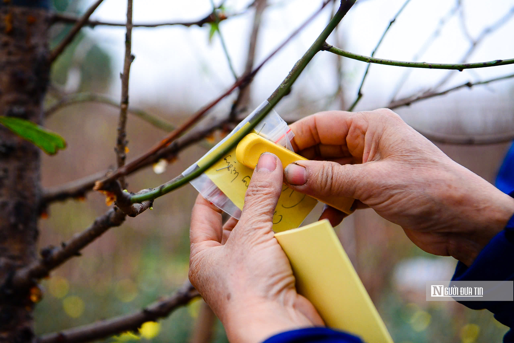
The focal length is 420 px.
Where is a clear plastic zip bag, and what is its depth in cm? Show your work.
Position in the image: (264, 130)
Edges: (204, 197), (278, 115)
Size in pixels = √((278 - 204)² + (197 - 115)²) = 110 px
Actual size ≈ 7.0 cm
Distance = focal length × actual size / size in pixels = 420 × 7.0 / 110 = 26.7 cm
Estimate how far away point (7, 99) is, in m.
0.308
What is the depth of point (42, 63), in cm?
31.7
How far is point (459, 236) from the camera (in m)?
0.258
